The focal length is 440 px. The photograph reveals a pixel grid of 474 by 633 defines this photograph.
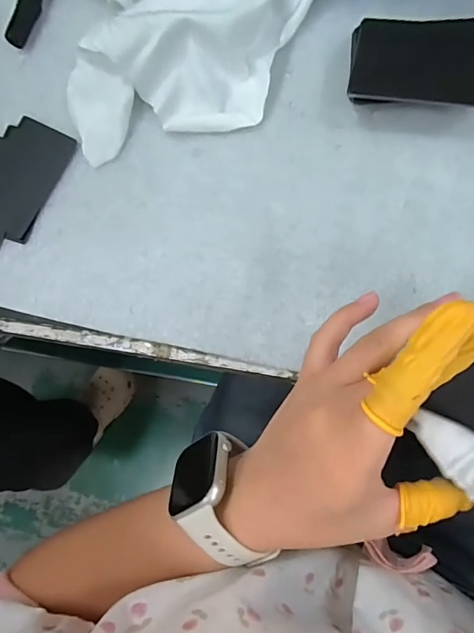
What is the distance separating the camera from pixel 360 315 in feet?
0.72

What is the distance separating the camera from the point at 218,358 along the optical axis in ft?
0.98

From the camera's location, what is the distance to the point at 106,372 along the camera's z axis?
3.518ft

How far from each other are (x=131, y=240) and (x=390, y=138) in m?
0.19

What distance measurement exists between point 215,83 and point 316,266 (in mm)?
144

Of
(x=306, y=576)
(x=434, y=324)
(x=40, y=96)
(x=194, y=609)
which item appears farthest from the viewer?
(x=40, y=96)

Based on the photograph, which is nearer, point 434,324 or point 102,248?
point 434,324

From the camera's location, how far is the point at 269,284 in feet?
0.97

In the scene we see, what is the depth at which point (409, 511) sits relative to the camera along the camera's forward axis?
0.621 feet

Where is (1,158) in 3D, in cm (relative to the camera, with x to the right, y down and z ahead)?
(-17.7, -11.7, 35.7)

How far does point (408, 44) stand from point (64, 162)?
249 mm

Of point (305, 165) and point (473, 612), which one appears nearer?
point (473, 612)

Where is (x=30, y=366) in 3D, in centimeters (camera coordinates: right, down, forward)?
(-50.4, 12.7, 110.0)

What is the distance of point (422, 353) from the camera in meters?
0.16

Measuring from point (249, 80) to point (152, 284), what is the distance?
0.16 meters

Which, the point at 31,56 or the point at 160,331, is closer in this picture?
the point at 160,331

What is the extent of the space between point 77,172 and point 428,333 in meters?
0.28

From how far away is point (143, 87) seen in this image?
0.33m

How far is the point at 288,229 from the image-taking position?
0.998 feet

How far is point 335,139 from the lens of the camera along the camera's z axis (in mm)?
309

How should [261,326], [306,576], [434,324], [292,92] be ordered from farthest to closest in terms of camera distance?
[292,92], [261,326], [306,576], [434,324]

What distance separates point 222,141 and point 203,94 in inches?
1.29

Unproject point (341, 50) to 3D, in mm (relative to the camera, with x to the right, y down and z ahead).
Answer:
(74, -183, 321)
